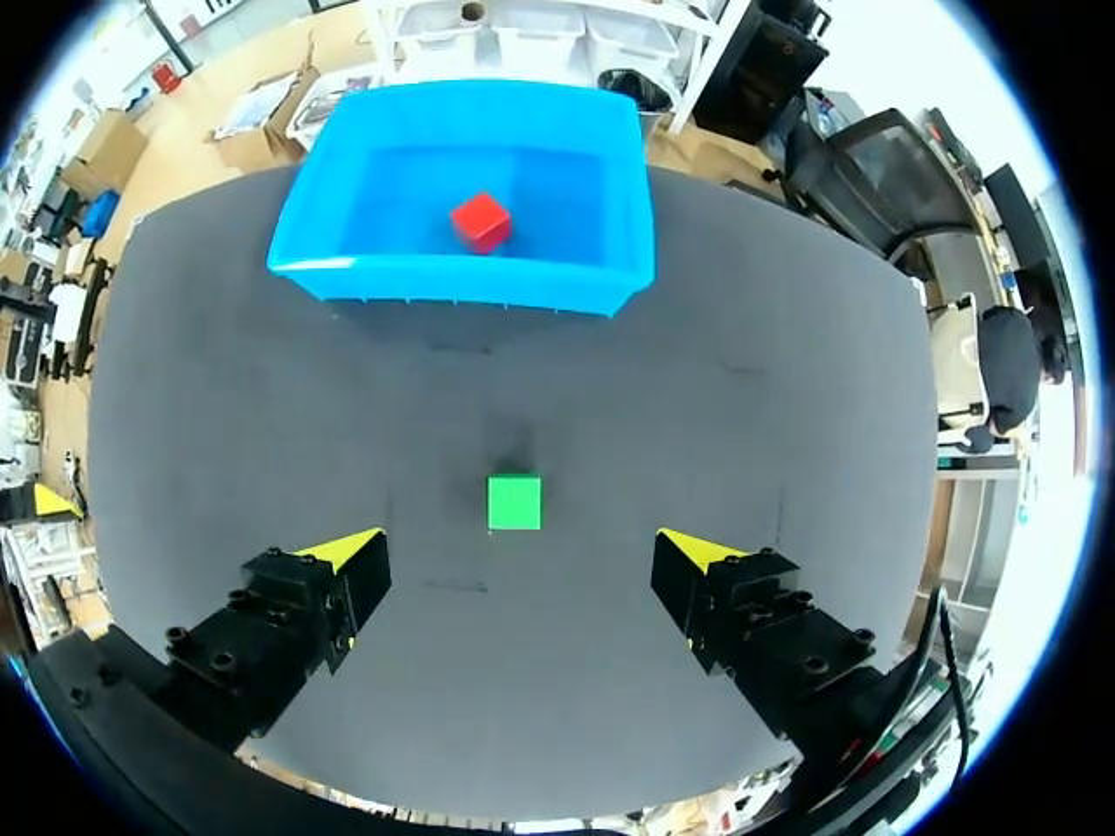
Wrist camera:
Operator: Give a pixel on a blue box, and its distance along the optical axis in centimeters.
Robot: (462, 283), 20.1 centimetres
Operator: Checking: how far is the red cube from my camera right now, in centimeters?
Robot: 21.2
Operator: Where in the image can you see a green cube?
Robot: (513, 502)
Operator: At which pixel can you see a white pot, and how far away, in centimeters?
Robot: no white pot in view
